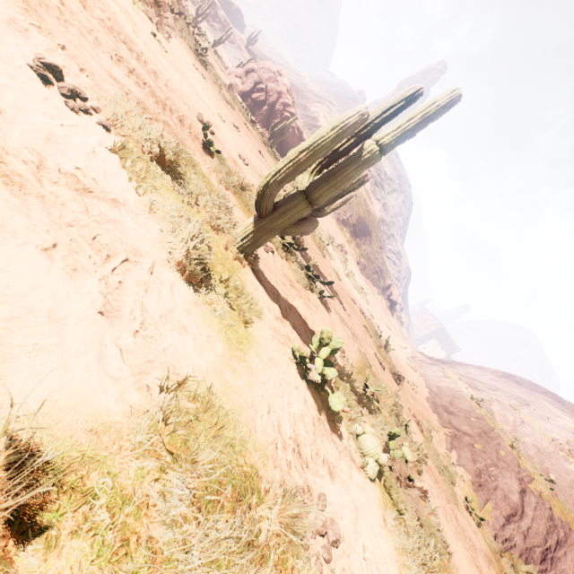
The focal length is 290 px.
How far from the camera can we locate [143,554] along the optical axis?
3.85ft

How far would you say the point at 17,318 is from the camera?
128 centimetres

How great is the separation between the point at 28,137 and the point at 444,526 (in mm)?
8691

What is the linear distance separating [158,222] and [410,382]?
1625 centimetres

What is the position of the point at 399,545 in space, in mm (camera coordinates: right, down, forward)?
(1239, 2847, 3158)

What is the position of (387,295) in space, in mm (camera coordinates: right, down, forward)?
(16943, 1444, 48625)

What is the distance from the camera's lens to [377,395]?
698cm

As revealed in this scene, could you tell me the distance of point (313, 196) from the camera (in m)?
3.97

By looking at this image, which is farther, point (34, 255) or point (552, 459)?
point (552, 459)

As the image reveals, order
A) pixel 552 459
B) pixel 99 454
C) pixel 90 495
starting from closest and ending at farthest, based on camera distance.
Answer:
pixel 90 495
pixel 99 454
pixel 552 459

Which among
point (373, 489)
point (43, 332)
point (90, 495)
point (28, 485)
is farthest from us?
point (373, 489)

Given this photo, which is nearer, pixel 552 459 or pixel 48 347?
pixel 48 347

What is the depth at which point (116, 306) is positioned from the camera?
5.92ft

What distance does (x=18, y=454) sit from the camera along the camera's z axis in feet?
3.43

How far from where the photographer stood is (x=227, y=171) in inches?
245

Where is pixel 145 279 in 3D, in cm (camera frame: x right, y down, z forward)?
(-103, -6, 210)

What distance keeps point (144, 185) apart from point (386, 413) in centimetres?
674

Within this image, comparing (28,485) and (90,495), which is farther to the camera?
(90,495)

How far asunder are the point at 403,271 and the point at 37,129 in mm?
73985

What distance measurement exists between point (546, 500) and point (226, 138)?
18.0m

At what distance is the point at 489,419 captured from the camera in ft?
52.9

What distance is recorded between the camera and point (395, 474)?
4398 mm

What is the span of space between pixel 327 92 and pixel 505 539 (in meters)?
91.3
